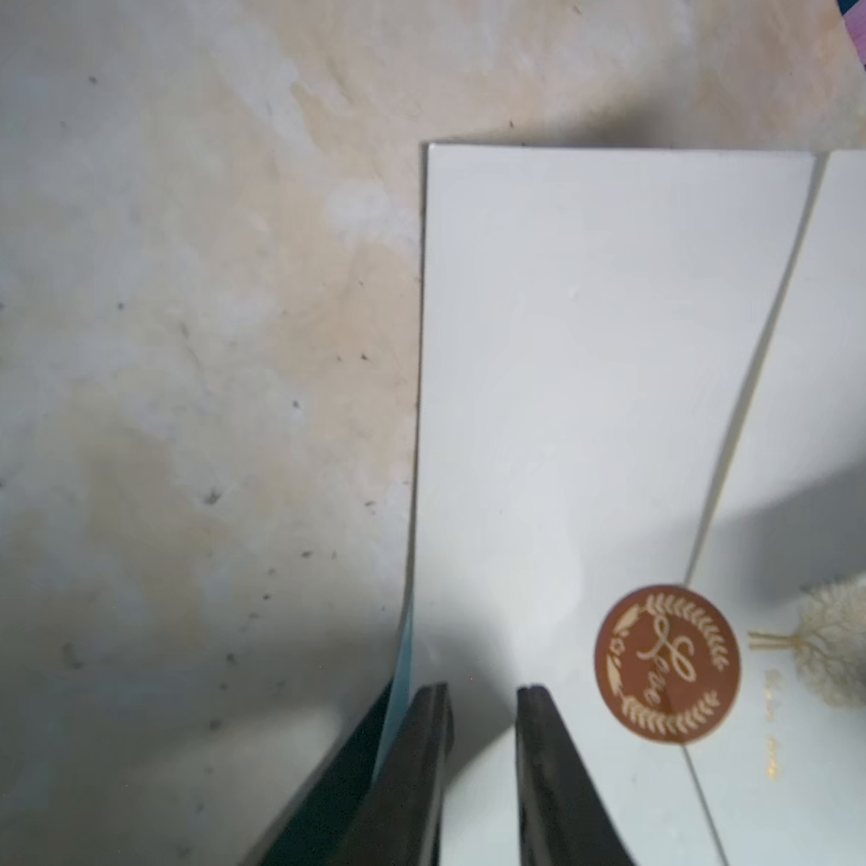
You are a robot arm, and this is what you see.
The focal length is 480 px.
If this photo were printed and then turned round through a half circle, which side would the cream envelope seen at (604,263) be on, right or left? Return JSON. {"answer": "left"}
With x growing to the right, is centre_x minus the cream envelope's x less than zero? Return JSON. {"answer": "yes"}
